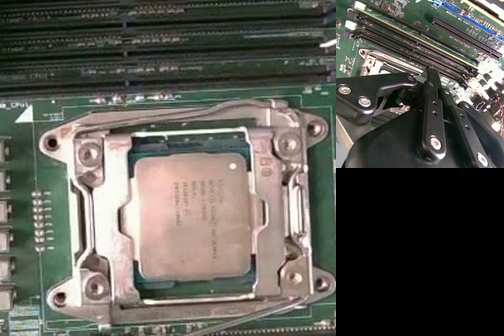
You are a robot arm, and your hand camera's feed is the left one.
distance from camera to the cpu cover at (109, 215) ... 17 cm
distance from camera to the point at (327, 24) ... 19 cm
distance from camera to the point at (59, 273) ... 18 cm
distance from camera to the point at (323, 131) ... 19 cm
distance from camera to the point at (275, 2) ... 19 cm
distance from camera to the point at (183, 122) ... 18 cm
